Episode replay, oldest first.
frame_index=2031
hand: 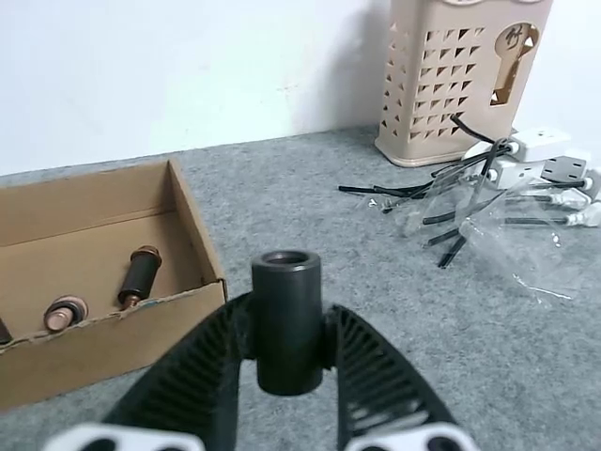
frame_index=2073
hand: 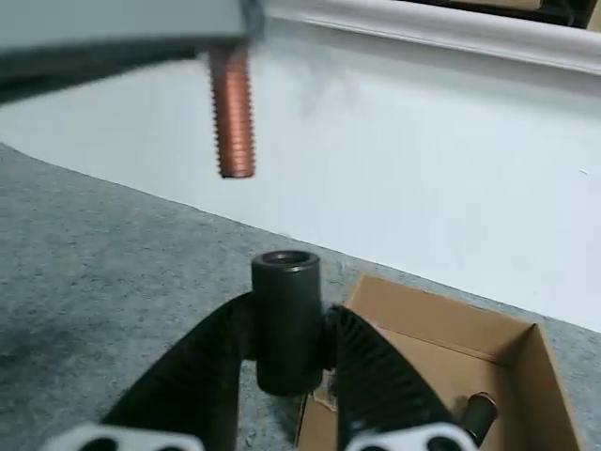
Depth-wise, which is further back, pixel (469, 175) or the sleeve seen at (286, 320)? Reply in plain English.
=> Pixel (469, 175) is farther.
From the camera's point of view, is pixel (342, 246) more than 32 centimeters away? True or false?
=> True.
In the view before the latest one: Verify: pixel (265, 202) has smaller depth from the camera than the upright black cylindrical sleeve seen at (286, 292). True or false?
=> False.
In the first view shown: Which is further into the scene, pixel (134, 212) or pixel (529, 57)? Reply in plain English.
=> That's pixel (529, 57).
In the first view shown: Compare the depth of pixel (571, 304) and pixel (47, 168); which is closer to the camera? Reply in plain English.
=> pixel (571, 304)
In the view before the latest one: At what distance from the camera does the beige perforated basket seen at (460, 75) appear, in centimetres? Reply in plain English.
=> Roughly 41.2 centimeters.
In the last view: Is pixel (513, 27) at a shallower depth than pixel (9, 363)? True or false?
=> False.
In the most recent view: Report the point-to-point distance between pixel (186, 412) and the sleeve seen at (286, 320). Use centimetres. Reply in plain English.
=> Around 4.0 centimeters, point to point.
